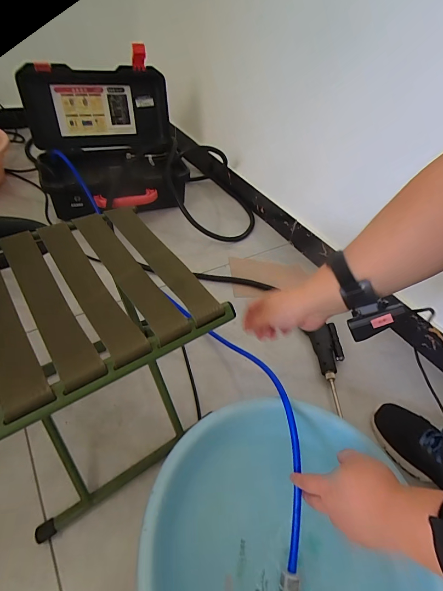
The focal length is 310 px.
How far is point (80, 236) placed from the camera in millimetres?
425

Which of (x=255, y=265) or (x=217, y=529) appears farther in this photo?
(x=255, y=265)

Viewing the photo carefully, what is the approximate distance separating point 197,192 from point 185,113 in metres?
0.25

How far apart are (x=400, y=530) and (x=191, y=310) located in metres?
0.27

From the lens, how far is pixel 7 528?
1.434 ft

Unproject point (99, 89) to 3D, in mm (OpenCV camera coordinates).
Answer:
(-359, -605, 926)

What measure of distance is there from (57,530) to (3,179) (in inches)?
39.05

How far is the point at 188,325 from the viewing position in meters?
0.34

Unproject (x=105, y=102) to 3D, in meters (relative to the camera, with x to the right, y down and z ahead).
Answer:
(-0.353, -0.587, 0.959)

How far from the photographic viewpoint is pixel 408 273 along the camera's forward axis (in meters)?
0.35

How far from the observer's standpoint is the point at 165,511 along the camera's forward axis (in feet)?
1.28

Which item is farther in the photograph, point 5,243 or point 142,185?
point 142,185

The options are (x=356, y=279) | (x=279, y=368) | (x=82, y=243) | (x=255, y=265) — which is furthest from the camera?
(x=255, y=265)

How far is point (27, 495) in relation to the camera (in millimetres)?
471

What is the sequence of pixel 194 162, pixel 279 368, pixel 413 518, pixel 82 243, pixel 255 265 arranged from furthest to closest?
pixel 194 162
pixel 255 265
pixel 279 368
pixel 82 243
pixel 413 518

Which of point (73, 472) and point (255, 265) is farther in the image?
point (255, 265)

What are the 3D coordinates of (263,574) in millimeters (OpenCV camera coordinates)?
(58, 381, 430)

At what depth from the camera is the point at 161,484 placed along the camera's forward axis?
401 millimetres

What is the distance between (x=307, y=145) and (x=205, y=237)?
1.377 ft

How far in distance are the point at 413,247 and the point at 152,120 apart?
1039mm

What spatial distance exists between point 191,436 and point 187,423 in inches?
4.66

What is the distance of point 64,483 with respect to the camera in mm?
480

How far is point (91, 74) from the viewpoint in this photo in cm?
85.2
